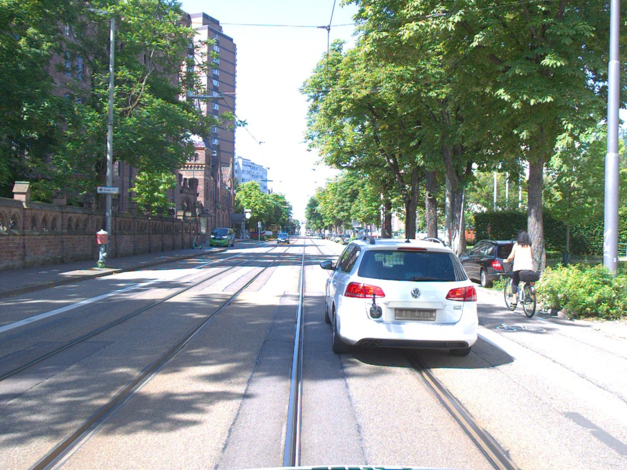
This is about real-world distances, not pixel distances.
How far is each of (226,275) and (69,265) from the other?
23.1ft

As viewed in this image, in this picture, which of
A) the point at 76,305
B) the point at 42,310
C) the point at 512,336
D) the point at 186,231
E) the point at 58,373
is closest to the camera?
the point at 58,373

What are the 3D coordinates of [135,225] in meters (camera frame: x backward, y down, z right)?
(-35.99, -0.53, -10.04)

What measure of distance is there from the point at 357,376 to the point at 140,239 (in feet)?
104

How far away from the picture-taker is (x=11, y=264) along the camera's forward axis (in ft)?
68.7

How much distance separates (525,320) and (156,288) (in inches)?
382

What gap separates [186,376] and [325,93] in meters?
30.2

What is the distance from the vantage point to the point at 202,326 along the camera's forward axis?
34.6ft

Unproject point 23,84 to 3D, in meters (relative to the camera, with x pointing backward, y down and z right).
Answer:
(-24.78, -5.56, -11.25)

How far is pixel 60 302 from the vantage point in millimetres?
13502

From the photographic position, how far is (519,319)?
38.4ft

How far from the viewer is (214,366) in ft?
23.3

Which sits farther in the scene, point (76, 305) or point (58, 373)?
point (76, 305)

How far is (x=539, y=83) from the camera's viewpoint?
607 inches

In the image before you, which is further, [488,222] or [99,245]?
[488,222]

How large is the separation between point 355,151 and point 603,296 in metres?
30.0

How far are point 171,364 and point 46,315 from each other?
5056mm

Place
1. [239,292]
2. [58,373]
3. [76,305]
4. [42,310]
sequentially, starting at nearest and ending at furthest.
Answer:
[58,373]
[42,310]
[76,305]
[239,292]

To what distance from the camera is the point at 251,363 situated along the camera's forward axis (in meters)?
7.35

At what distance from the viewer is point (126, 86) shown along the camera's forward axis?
37.9 m

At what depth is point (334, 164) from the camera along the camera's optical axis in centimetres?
4442

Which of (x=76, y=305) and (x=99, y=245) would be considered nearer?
(x=76, y=305)

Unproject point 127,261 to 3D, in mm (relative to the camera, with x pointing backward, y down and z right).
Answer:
(-29980, 1165, -8738)
